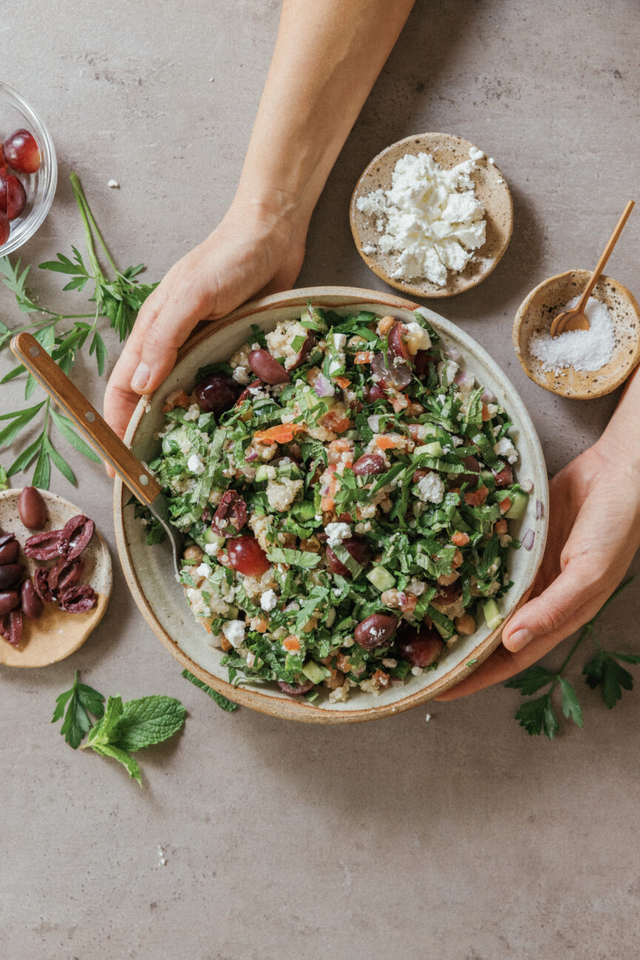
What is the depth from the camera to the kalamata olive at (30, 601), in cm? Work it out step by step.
Opposite edges: (28, 578), (34, 619)
Real span across the view ≈ 2.9 cm
Span in pixels = √((34 - 28)² + (619 - 578)²) = 41 px
Focal length ≈ 1350 px
Distance from the camera = focal length · real span / span in pixels = 1350 · 2.9 / 41 = 95.5 cm
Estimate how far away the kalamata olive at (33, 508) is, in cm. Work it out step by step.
Opposite edges: (30, 486), (35, 530)
Real span across the view ≈ 3.1 cm
Span in pixels = √((35 - 30)² + (530 - 486)²) = 44 px
Distance from the camera = focal length · real span / span in pixels = 1350 · 3.1 / 44 = 95.1 cm
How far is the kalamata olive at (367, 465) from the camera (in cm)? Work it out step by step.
Opposite edges: (351, 466), (385, 462)
Real span across the view ≈ 2.1 cm
Span in pixels = √((385 - 351)² + (466 - 462)²) = 34 px
Distance from the camera = focal length · real span / span in pixels = 1350 · 2.1 / 34 = 83.4 cm
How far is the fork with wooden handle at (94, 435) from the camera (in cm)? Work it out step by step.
Opposite edges: (23, 332), (181, 548)
Real span across the view ≈ 15.9 cm
Span in pixels = √((181 - 23)² + (548 - 332)²) = 268 px
Distance from the camera = focal length · real span / span in pixels = 1350 · 15.9 / 268 = 80.1 cm
